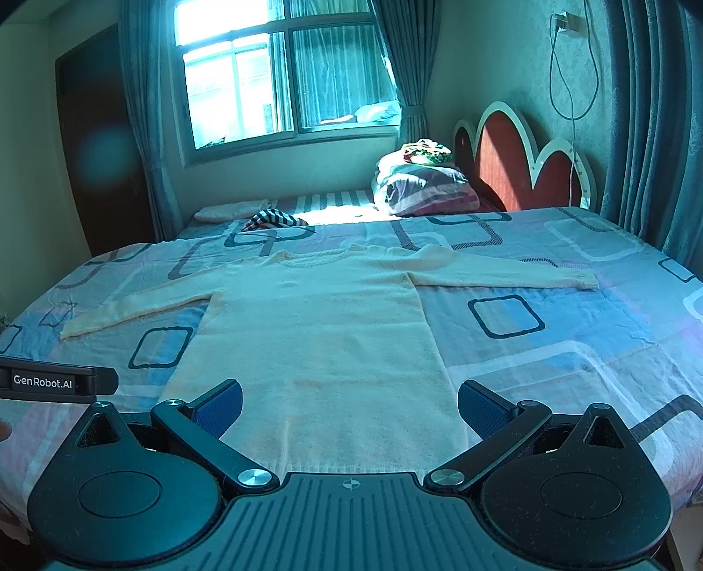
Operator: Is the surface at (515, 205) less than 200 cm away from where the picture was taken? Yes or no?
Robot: Yes.
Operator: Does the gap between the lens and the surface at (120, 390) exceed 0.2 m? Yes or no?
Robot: Yes.
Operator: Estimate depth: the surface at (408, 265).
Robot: 62.6 cm.
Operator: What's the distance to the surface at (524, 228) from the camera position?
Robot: 77.5 cm.
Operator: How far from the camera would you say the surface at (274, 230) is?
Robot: 88.4 cm.
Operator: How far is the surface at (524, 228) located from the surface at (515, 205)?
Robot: 83.6 cm.
